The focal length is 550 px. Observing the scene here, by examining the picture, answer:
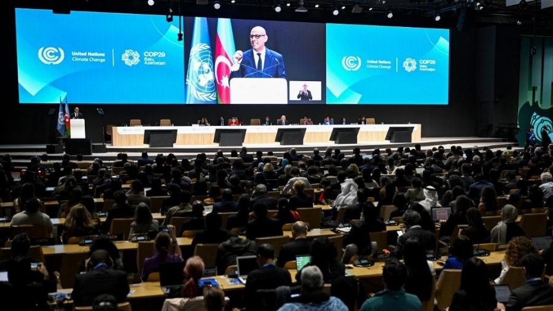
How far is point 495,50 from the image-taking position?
25438 millimetres

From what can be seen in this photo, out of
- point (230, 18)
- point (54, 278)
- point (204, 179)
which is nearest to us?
point (54, 278)

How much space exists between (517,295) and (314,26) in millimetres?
19777

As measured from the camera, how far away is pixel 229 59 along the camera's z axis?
21.2m

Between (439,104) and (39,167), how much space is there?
17.6 meters

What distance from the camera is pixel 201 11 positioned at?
848 inches

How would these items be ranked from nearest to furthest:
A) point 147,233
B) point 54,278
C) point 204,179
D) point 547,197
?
point 54,278 < point 147,233 < point 547,197 < point 204,179

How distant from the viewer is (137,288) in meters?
4.89

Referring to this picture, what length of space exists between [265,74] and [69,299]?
17808mm

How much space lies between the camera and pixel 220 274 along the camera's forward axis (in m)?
5.46

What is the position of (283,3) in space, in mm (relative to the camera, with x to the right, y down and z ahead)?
(276, -5933, 21641)

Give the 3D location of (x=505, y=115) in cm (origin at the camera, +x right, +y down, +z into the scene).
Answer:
(1072, -185, 2591)

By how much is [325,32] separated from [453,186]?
48.5 ft

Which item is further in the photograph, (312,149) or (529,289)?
(312,149)

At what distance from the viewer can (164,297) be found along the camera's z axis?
15.6 ft

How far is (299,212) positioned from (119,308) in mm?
4614

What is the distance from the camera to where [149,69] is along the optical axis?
20344mm

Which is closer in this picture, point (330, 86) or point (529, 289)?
point (529, 289)

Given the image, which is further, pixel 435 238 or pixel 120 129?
pixel 120 129

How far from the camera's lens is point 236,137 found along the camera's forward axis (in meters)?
19.7

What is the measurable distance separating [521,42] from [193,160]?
19.0 metres

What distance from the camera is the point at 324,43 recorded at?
74.9ft

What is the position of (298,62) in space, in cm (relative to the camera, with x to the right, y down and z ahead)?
(88, -374, 2241)
